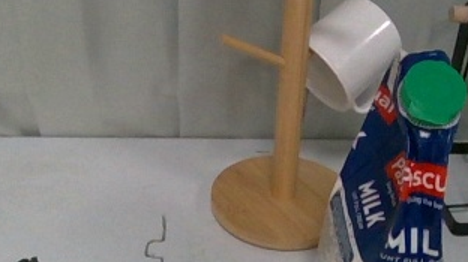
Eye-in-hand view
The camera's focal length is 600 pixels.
Input: Suppose a half-photo thumbnail must include the green cap @ [431, 89]. Which half, left or right, should it show? Format: JSON
Output: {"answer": "right"}
Input: If this were one lens of a stereo pair, which would show the smaller disparity between left and right images: the cup or the green cap @ [431, 89]? Format: JSON
Output: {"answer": "the cup"}
Input: With only the camera's flash as light, would the cup receive less flash light than the green cap @ [431, 89]? Format: JSON
Output: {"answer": "yes"}
Input: If pixel rows were numbered from the bottom of the photo upward, which of the cup or the green cap @ [431, 89] would sit on a higher-numbered row? Format: JSON
Output: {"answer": "the cup"}
